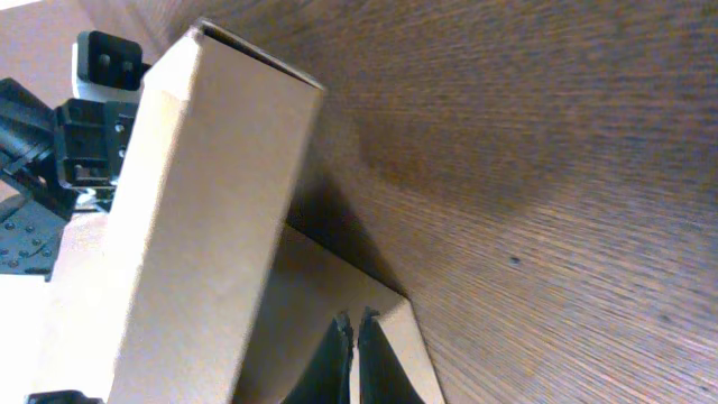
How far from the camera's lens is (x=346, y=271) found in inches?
7.66

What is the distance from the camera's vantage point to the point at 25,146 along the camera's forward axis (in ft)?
1.075

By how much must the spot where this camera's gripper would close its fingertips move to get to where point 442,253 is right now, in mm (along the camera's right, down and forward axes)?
(30, -17, 32)

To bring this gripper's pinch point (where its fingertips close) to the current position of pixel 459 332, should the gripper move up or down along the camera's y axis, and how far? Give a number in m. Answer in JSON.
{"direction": "down", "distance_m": 0.019}

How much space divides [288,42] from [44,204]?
0.339m

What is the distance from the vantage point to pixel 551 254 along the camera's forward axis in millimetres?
88

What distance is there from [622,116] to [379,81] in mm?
63

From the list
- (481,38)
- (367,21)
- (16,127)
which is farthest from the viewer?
(16,127)

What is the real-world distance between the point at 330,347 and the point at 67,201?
400 millimetres

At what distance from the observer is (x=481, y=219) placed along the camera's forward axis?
10.2 centimetres

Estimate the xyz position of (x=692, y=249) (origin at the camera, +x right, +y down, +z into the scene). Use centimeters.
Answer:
(5.8, 0.8, 6.2)

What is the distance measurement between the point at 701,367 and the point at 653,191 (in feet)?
0.131

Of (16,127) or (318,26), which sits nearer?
(318,26)

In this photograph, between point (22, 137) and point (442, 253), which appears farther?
point (22, 137)

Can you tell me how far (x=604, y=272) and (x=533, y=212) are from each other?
0.019 m

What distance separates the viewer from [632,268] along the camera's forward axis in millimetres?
73

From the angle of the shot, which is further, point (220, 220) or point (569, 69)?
point (220, 220)

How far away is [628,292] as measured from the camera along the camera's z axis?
76mm

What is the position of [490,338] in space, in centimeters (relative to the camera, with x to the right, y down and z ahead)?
(4.8, 4.9, 13.0)

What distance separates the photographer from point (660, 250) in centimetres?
6.7

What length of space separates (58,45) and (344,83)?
0.935 metres

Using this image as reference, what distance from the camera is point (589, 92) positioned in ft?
0.207

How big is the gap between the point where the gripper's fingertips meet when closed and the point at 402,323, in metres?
0.079

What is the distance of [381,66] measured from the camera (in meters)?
0.103

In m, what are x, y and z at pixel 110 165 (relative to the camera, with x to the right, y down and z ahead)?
(-0.207, -0.030, 0.305)

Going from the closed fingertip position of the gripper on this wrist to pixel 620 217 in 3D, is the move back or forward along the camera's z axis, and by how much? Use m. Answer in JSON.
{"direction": "back", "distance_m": 0.025}

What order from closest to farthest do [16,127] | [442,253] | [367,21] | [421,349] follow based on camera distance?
[367,21] → [442,253] → [421,349] → [16,127]
